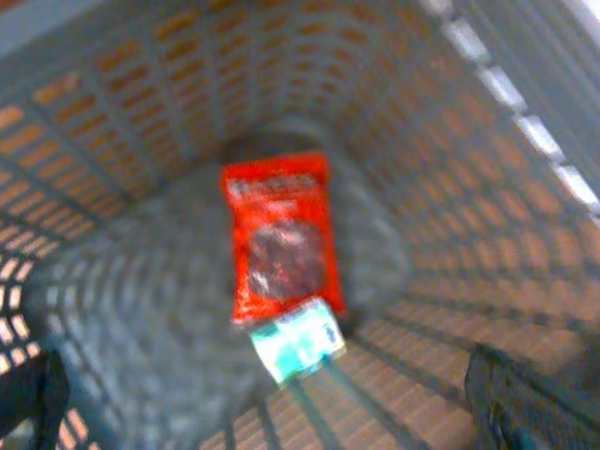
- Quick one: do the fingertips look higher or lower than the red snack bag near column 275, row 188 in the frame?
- Lower
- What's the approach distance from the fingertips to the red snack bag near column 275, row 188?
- About 12.4 in
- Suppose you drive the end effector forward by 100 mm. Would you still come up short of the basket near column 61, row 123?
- Yes
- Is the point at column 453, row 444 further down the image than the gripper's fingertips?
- Yes
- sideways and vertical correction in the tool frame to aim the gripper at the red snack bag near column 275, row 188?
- Right by 0.2 in; down by 2.9 in
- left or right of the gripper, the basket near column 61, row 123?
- Left
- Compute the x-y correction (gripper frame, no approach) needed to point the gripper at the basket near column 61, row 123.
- Left by 5.0 in; up by 0.8 in
